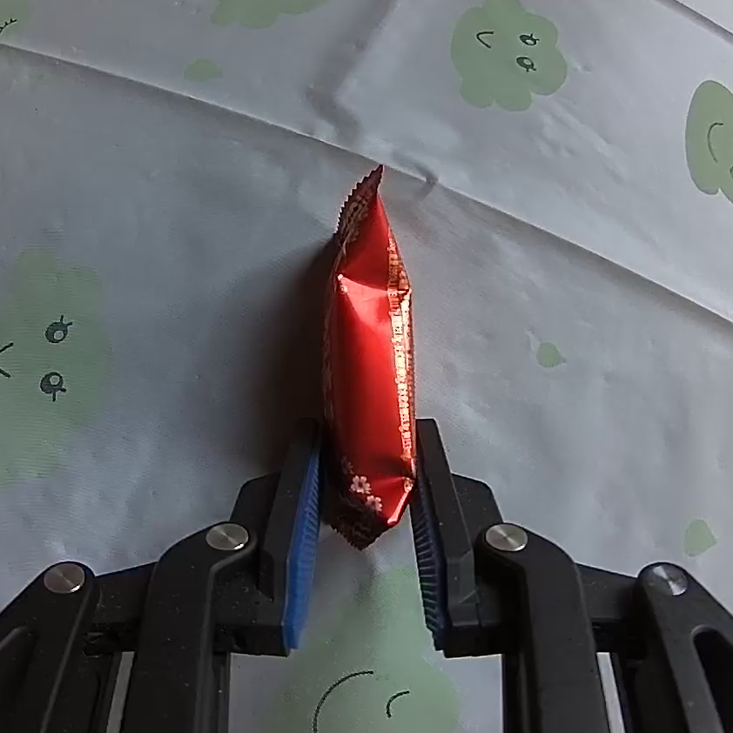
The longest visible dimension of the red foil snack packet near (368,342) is 0.082 metres.
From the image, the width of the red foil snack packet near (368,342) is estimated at 0.018 metres.
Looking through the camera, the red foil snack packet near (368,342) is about 0.108 metres away.
